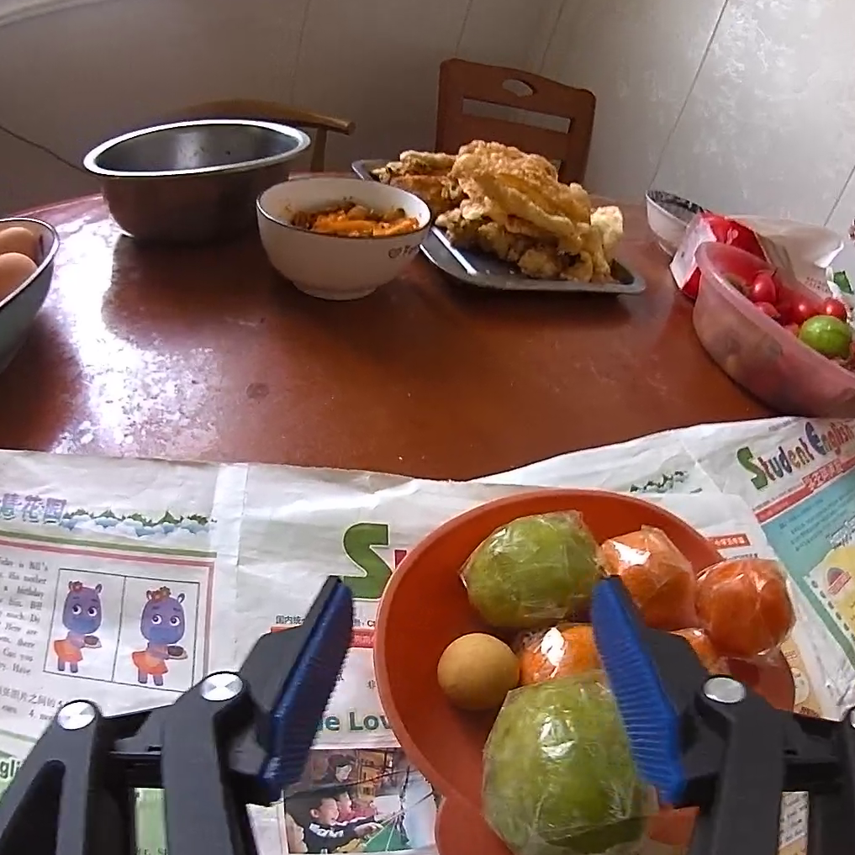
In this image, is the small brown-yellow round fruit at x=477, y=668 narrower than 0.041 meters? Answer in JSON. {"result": true}
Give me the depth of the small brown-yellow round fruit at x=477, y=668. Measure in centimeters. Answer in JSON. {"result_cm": 15.4}
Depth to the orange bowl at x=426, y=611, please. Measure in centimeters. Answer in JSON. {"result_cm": 17.1}
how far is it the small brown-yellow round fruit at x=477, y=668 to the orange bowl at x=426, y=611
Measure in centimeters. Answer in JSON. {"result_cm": 2.8}
